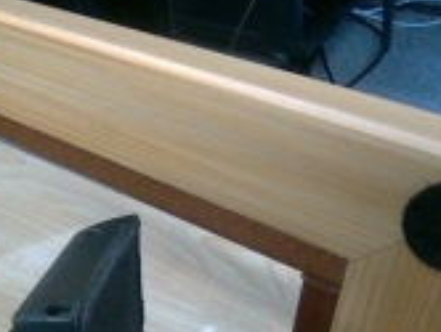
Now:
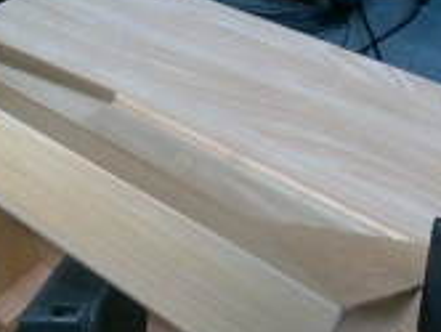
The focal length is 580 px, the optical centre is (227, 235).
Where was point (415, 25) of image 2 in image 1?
[381, 69]
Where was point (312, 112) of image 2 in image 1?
out of view
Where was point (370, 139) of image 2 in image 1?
out of view
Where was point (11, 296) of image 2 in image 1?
out of view
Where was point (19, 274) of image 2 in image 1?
out of view
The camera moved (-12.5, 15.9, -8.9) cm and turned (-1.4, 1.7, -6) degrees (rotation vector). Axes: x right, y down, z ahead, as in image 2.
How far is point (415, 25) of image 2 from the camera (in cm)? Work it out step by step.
Match in image 1: (381, 69)
Lens distortion: small
Corrected for the turn = (381, 69) rotated by (1.4, -1.7, 6) degrees = (381, 71)
Shift in y = 71 - 25 = 46 px
Pixels from centre = 71 - 235 = -164 px
Depth = (focal length * move down - pixels from centre * move ahead) / shift = (580 * 15.9 - (-164) * (-8.9)) / 46 = (9222 - 1459.6) / 46 = 7762.4 / 46 = 168.7 cm
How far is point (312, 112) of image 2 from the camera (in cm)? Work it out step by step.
Match in image 1: out of view, so can't triangulate
Depth by eye ≈ 46.4 cm
